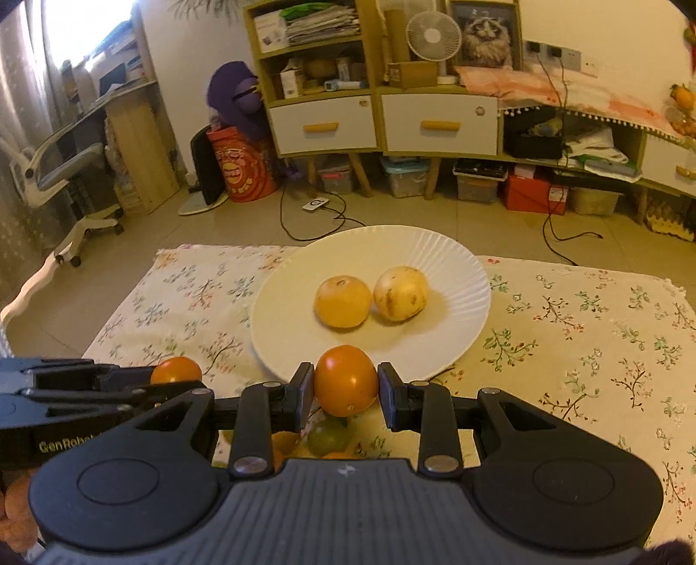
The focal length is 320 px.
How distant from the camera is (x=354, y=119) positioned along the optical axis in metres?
0.93

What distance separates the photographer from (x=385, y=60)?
85.1cm

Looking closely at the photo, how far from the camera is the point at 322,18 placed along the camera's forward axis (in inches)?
27.41

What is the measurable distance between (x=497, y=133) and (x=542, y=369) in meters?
0.86

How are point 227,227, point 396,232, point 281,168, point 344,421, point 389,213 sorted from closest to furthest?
point 344,421, point 396,232, point 389,213, point 227,227, point 281,168

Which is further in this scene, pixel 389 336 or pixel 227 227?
pixel 227 227

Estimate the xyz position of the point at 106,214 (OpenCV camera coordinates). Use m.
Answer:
(-1.394, -0.472, 1.467)

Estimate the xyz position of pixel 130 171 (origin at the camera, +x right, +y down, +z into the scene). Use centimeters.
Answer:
(-112.0, -64.9, 132.6)

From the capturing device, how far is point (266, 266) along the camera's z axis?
0.38 meters

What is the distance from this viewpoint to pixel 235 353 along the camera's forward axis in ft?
0.96

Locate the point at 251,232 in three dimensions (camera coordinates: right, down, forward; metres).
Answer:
(-0.338, -0.229, 1.120)

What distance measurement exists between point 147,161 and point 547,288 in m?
1.85

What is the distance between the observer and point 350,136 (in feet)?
3.20

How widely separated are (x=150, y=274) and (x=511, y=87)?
101.9 cm

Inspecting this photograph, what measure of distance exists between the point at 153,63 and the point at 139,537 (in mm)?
1909

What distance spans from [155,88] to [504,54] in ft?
5.43

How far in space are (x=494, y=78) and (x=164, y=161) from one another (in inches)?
66.09

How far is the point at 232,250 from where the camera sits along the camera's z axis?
43.8cm

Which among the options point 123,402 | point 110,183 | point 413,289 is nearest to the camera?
point 123,402

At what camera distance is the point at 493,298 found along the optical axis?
11.78 inches

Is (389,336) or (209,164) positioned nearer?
(389,336)

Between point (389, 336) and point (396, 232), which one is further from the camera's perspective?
point (396, 232)

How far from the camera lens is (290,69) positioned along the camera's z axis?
88.7 centimetres
